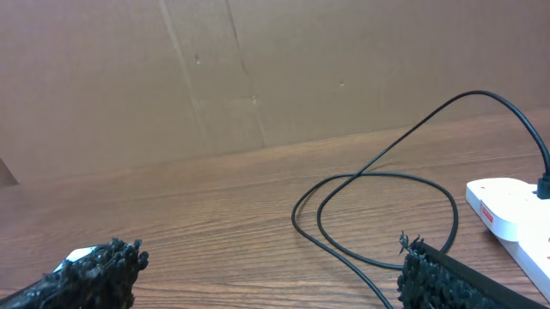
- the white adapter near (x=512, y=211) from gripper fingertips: 11.3 inches
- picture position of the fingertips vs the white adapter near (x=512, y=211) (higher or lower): lower
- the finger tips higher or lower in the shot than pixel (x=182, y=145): lower
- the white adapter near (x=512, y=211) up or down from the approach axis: down
